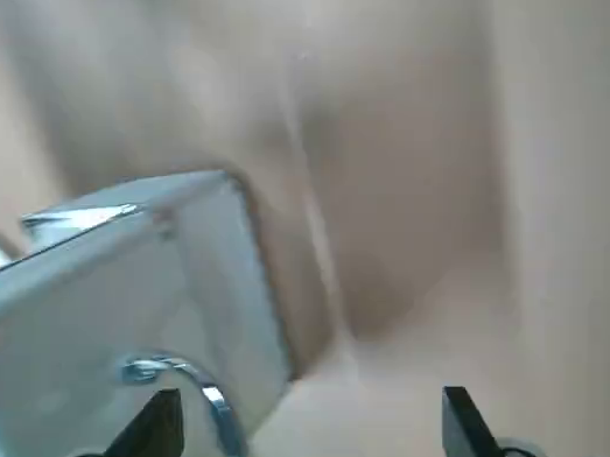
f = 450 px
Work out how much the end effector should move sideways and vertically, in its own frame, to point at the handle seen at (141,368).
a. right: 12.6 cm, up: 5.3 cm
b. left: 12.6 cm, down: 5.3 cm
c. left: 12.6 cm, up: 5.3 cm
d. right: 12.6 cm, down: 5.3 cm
b
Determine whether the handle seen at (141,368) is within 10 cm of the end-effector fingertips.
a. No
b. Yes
a
